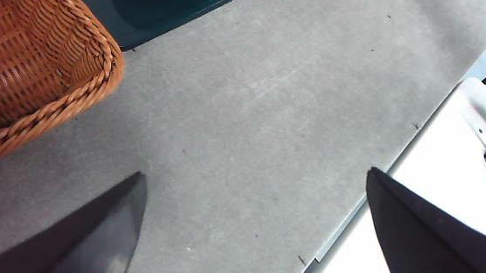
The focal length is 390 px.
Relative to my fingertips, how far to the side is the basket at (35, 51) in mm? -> left 189
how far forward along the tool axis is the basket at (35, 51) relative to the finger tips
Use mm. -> 219
